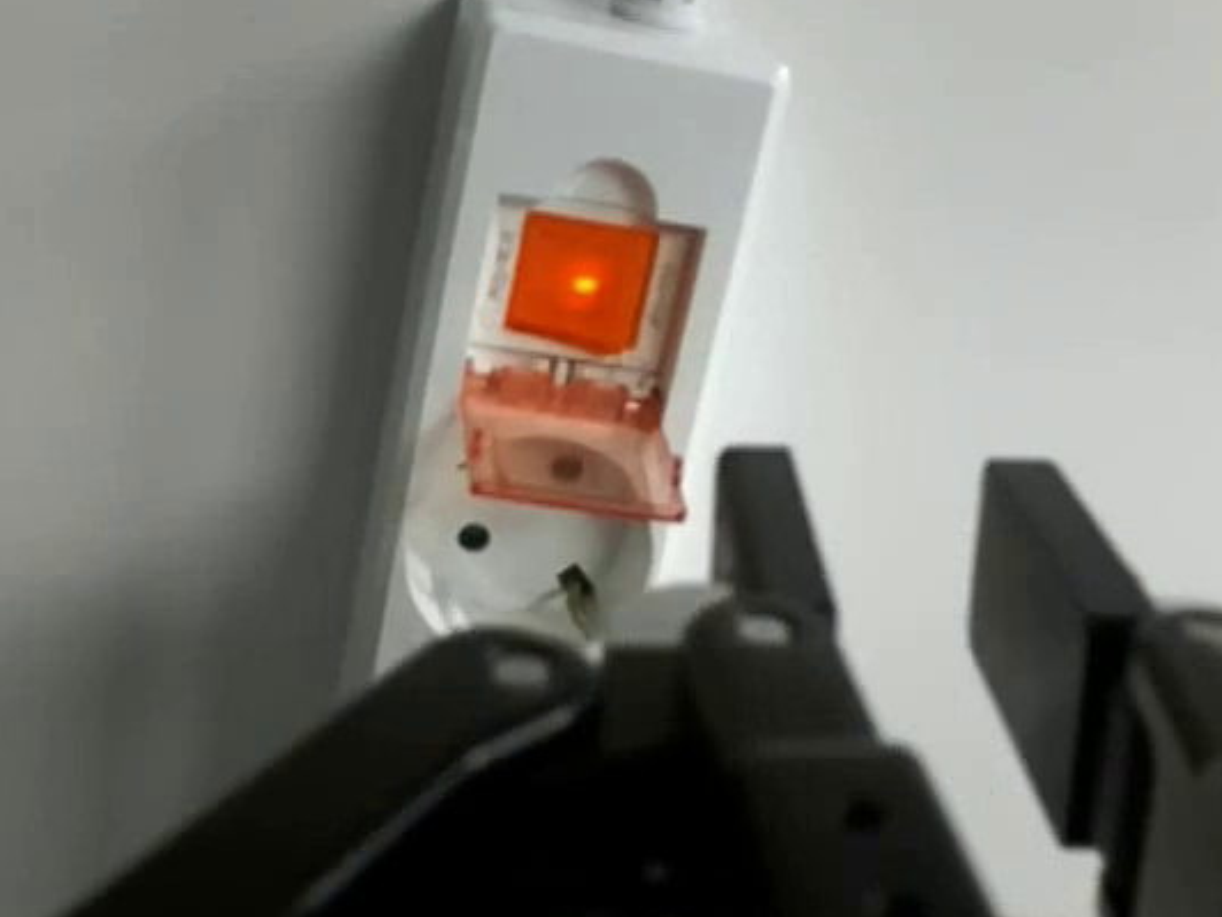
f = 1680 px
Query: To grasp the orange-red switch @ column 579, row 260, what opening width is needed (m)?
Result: 0.021 metres
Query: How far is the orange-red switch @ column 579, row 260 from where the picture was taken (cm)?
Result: 26.4 centimetres
